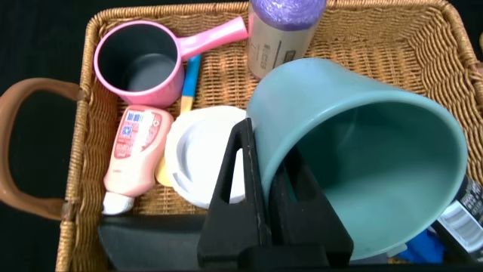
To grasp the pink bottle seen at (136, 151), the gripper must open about 5 cm.
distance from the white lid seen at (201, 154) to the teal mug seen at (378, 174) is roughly 16 cm
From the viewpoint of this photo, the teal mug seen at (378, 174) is 14 cm away.
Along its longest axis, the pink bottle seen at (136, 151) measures 11 cm.
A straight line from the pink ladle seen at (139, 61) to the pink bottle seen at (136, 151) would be 12 cm long.
